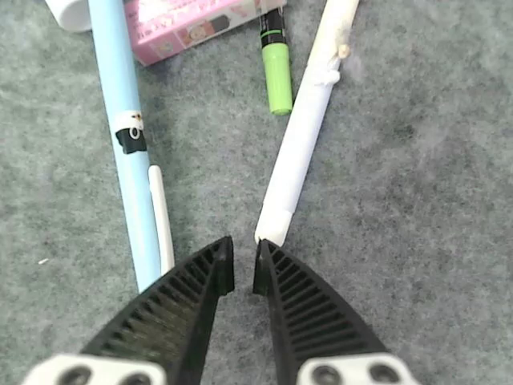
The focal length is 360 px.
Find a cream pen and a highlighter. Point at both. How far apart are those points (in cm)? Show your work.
Cream pen: pixel (309, 129), depth ≈ 13.3 cm
Highlighter: pixel (276, 72), depth ≈ 13.7 cm
Offset across the image ≈ 2.5 cm
Depth offset = 13.7 - 13.3 = 0.4 cm
Distance = √(offset across the image² + depth offset²) = √(2.5² + 0.4²) = 2.5 cm
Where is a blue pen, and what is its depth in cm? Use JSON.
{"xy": [129, 144], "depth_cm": 11.8}
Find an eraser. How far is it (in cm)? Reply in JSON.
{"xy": [193, 24], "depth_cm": 12.8}
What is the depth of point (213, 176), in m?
0.138
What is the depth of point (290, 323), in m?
0.088
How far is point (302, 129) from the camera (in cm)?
13.3
